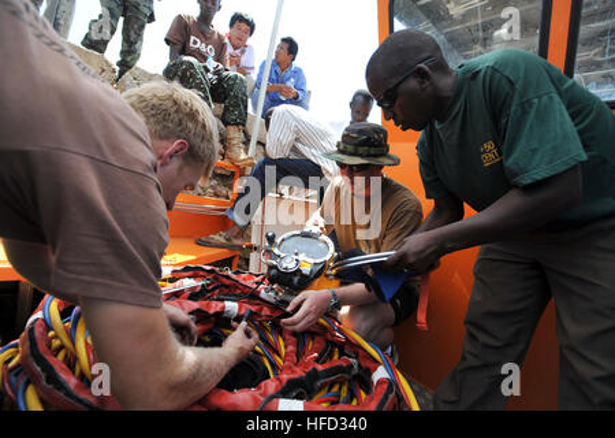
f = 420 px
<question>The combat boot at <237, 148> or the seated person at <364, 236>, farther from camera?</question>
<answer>The combat boot.</answer>
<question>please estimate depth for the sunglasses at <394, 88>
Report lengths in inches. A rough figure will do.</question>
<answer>41 inches.</answer>
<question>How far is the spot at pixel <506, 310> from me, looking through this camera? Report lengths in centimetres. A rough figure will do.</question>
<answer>117 centimetres.</answer>
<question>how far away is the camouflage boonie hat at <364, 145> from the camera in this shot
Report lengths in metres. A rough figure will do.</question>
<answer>1.56 metres.</answer>
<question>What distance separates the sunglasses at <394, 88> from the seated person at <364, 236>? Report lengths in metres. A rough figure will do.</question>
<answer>0.69 metres.</answer>
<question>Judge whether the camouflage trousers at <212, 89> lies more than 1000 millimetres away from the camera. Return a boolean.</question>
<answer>True</answer>
